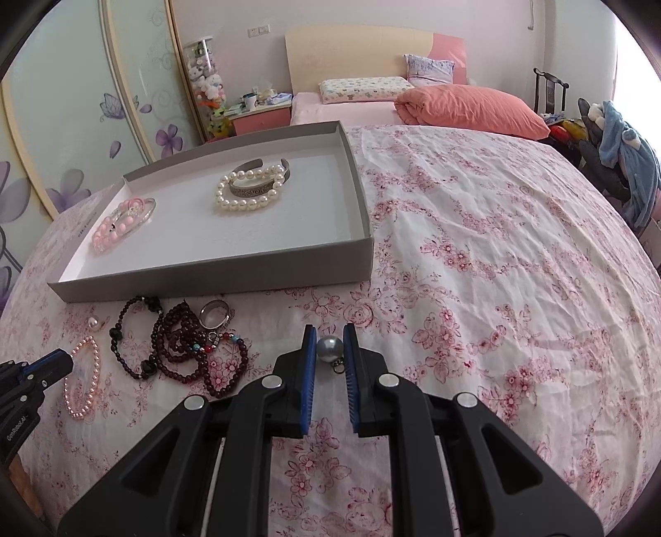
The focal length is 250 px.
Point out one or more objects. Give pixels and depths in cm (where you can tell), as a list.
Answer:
- grey pearl pendant [329,349]: 11.9 cm
- silver ring [214,313]

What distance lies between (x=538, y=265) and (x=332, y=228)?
16.2cm

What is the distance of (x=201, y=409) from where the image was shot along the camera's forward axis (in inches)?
2.41

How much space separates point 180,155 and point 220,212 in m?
0.146

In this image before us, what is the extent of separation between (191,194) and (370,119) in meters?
1.198

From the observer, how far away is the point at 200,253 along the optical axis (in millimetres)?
183

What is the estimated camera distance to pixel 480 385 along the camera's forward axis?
103 mm

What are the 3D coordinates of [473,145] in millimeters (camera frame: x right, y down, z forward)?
(198, -170, 283)

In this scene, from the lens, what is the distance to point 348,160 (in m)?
0.215

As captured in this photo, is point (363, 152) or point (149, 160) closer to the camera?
point (363, 152)

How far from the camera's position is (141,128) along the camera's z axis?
3.455 ft

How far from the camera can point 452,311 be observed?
132mm

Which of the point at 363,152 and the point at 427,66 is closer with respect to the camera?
the point at 363,152

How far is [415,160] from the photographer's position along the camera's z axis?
240 mm

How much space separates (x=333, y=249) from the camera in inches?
5.03

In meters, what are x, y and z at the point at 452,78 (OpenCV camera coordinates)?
(1.007, -1.562, 1.480)

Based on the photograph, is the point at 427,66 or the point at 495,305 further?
the point at 427,66

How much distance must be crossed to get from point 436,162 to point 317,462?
0.935 ft
